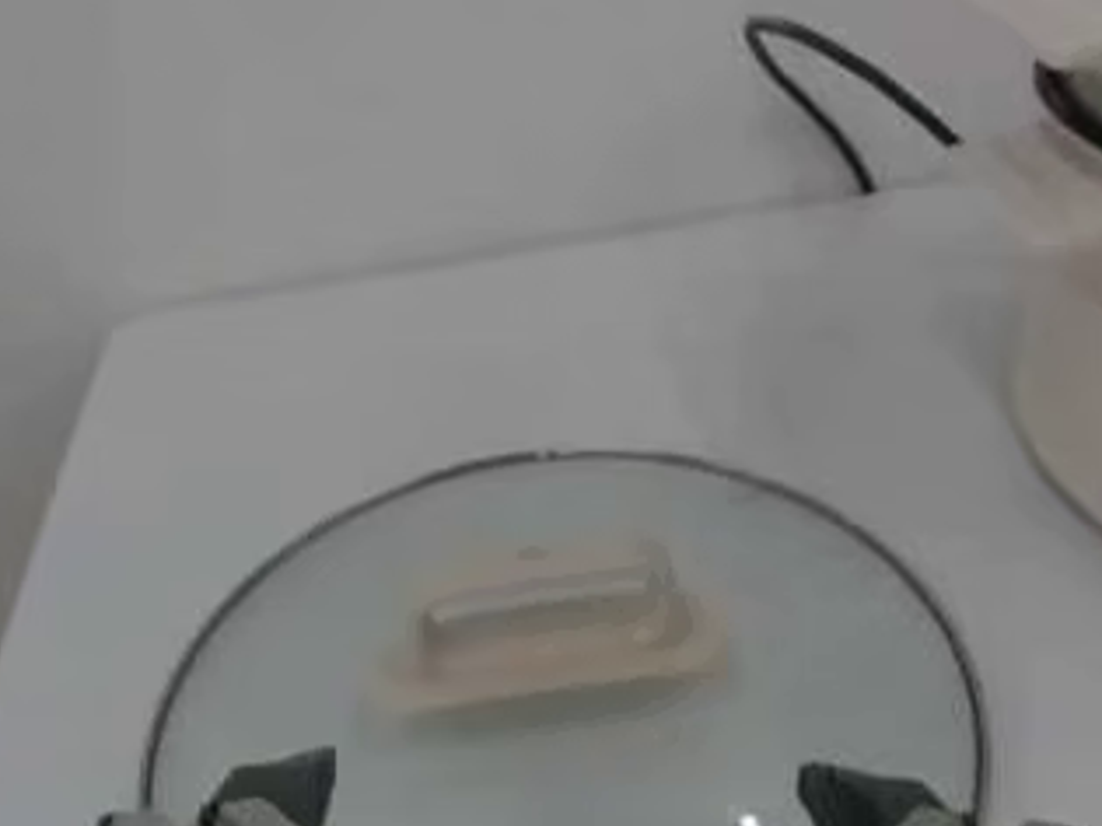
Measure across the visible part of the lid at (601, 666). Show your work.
True span ≈ 28.3 cm
Opposite edges: (180, 666), (963, 666)
Span in pixels = 963 − 180 = 783 px
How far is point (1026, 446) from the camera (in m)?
0.49
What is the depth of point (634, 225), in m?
0.68
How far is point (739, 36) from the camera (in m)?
0.63
